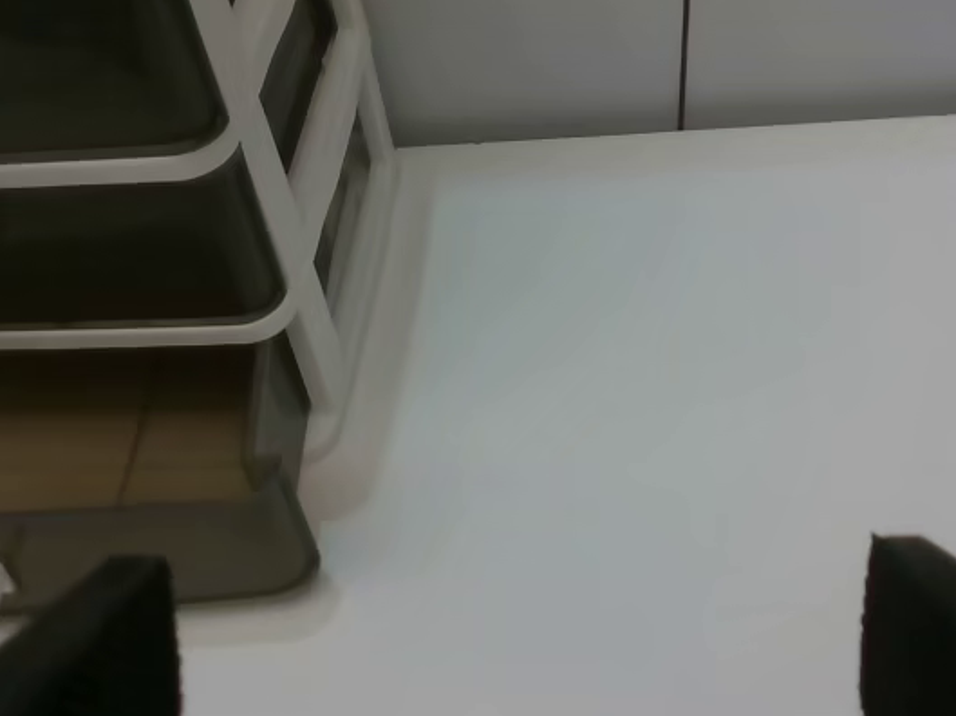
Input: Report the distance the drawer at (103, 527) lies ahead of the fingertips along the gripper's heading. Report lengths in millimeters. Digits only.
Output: 271
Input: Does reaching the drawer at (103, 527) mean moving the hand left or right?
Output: left
